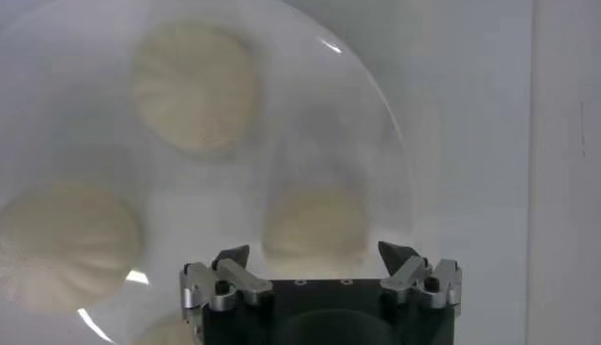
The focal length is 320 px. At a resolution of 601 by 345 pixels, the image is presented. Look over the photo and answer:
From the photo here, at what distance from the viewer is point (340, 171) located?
0.816ft

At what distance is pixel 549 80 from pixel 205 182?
1.084 ft

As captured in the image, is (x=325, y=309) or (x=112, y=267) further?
(x=112, y=267)

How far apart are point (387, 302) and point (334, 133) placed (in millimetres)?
134

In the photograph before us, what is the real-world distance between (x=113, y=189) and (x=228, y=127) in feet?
0.284

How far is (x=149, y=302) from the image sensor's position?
0.219 metres

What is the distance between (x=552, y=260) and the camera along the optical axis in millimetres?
311

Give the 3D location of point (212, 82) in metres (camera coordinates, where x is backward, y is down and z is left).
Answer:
(-0.221, -0.062, 0.061)

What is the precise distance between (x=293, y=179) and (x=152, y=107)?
0.360 feet

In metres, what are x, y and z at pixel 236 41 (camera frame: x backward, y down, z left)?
(-0.222, -0.091, 0.044)

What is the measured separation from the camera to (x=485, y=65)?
0.287m

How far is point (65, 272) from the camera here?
0.185 meters

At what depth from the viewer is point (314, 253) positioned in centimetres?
24.4

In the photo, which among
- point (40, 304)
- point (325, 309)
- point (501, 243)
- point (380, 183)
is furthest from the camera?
point (501, 243)

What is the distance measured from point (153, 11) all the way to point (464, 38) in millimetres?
252

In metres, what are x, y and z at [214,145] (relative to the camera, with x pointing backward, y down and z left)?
(-0.226, -0.019, 0.061)

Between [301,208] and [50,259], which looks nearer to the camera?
[50,259]

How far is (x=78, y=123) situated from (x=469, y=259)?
13.02 inches

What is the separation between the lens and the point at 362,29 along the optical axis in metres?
0.256

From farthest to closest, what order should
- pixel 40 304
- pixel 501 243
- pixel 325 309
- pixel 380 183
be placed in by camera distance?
1. pixel 501 243
2. pixel 380 183
3. pixel 40 304
4. pixel 325 309

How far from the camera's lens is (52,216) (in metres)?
0.193

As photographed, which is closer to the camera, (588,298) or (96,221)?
(96,221)

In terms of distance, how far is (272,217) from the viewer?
238mm
